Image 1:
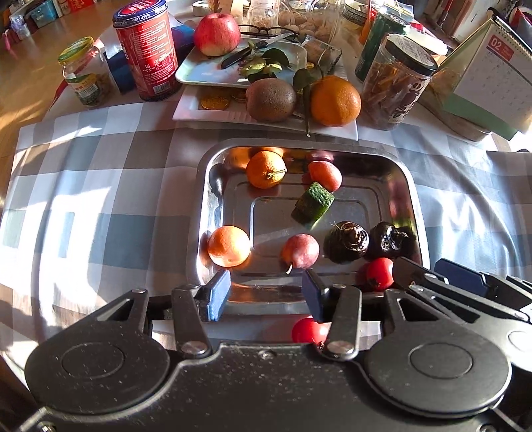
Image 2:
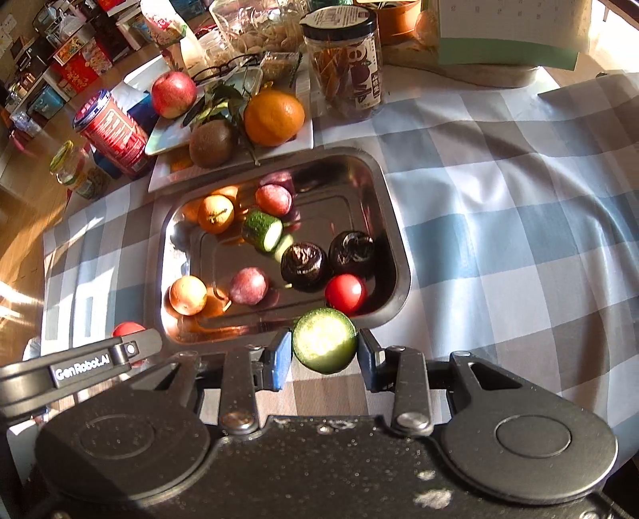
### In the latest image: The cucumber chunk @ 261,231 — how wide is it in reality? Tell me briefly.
Around 4.1 cm across.

